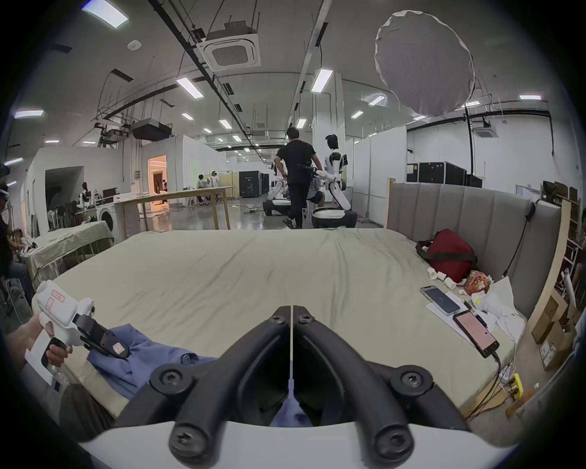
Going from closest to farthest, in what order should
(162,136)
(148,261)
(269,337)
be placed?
(269,337), (148,261), (162,136)

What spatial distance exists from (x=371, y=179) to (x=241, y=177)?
584.3cm

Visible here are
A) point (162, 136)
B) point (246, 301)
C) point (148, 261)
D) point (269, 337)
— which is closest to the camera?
point (269, 337)

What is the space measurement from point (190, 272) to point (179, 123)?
8.776m

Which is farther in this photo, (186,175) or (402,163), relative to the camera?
(186,175)

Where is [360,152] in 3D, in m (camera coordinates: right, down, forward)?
(1.473, -1.808, 3.352)

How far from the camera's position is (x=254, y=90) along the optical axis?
5.331 meters

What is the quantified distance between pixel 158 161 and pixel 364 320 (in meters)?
8.597

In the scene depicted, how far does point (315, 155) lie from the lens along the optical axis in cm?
241.0

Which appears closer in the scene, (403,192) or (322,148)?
(403,192)

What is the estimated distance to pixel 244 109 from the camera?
6649 mm

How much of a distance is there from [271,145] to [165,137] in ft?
15.637

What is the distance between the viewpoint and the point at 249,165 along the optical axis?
24.038 feet

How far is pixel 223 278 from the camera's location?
53.8cm

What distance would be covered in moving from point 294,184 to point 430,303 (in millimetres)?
2396

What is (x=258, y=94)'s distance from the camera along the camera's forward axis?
5589mm

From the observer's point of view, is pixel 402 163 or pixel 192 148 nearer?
pixel 402 163

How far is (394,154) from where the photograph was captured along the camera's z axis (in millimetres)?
2320

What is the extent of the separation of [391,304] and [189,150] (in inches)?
316.14

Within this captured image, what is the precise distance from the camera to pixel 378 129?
7.018 metres

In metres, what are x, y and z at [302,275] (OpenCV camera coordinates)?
(0.033, 0.136, 0.567)

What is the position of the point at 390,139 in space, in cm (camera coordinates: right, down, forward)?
(164.3, -161.2, 235.3)

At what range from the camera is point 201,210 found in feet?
17.691
